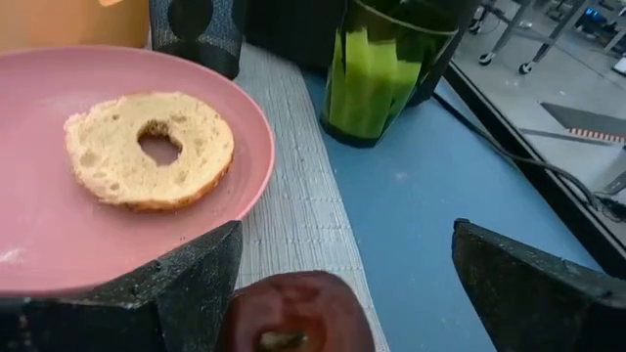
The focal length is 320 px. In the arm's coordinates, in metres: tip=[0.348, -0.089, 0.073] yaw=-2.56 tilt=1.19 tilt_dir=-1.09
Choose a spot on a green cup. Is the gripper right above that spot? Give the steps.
Green cup: at (394, 34)
Going straight down, the gripper lands at: (326, 267)
Offset right in the image ~ 0.040 m
Offset up in the image ~ 0.159 m
Image right, in the arm's axes = (cos(yaw), sin(yaw)) = (cos(-2.56), sin(-2.56)) = (-0.836, -0.549)
Image up, in the arm's axes = (-sin(yaw), cos(yaw)) = (0.549, -0.836)
Move = offset right * image right + offset up * image up = 0.040 * (-0.836, -0.549) + 0.159 * (0.549, -0.836) = (0.054, -0.155) m
New position = tip + move = (0.348, -0.089) + (0.054, -0.155) = (0.402, -0.244) m
Distance to move = sqrt(0.054**2 + (-0.155)**2) = 0.164 m
Lined up (within 0.02 m)? 0.164 >= 0.02, so no
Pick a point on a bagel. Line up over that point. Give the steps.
Bagel: at (142, 185)
Going straight down, the gripper lands at: (326, 267)
Offset right in the image ~ -0.095 m
Offset up in the image ~ 0.056 m
Image right, in the arm's axes = (cos(yaw), sin(yaw)) = (cos(-2.56), sin(-2.56)) = (-0.836, -0.549)
Image up, in the arm's axes = (-sin(yaw), cos(yaw)) = (0.549, -0.836)
Move = offset right * image right + offset up * image up = -0.095 * (-0.836, -0.549) + 0.056 * (0.549, -0.836) = (0.110, 0.005) m
New position = tip + move = (0.348, -0.089) + (0.110, 0.005) = (0.458, -0.084) m
Distance to move = sqrt(0.110**2 + 0.005**2) = 0.110 m
Lined up before moving (within 0.02 m)? 0.110 >= 0.02, so no
